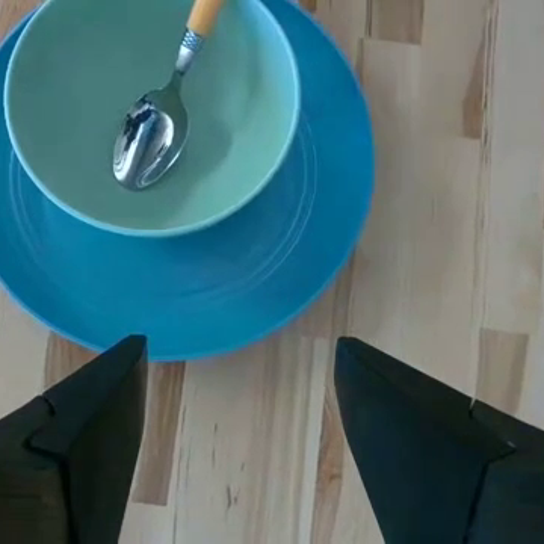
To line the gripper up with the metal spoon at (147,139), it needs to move 44 mm to the left.
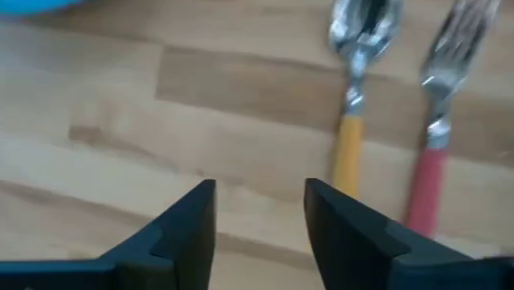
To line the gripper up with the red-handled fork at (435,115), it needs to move 125 mm to the right.
